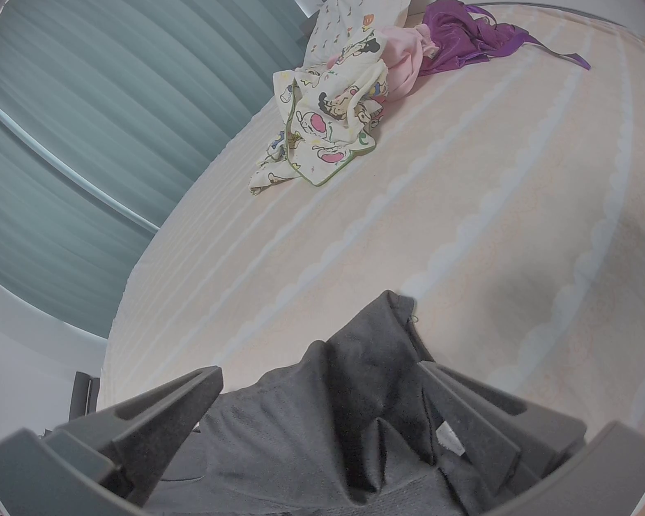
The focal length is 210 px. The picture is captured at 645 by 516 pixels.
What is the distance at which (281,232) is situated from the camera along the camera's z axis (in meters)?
0.251

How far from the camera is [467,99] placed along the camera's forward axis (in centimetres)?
18.6

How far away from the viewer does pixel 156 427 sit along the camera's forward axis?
4.2 cm

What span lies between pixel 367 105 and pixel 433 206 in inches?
6.43

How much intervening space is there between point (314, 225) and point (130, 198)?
63.99 inches

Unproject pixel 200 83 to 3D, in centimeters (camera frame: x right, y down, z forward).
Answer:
(-72.3, -106.2, 94.1)

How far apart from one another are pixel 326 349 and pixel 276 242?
0.149 m

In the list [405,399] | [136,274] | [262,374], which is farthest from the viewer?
[136,274]

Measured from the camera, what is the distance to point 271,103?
2.860 ft

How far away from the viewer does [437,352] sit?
0.349 ft

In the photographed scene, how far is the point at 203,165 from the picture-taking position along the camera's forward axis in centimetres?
124.8

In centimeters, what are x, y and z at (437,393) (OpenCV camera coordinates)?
(4.7, 5.5, 7.1)

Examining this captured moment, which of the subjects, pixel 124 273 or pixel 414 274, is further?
pixel 124 273

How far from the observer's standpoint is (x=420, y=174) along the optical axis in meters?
0.175

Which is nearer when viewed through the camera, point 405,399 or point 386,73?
point 405,399

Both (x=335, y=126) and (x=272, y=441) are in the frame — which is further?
(x=335, y=126)

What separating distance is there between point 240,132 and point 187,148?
526mm

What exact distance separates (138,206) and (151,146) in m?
0.434

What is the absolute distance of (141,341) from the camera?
0.397 metres

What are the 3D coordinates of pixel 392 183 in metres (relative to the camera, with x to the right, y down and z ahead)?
(0.066, -0.069, 0.189)

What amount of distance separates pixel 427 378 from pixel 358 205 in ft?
0.519

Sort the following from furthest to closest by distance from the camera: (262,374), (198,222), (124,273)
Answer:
(124,273) → (198,222) → (262,374)

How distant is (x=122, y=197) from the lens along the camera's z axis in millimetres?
1074
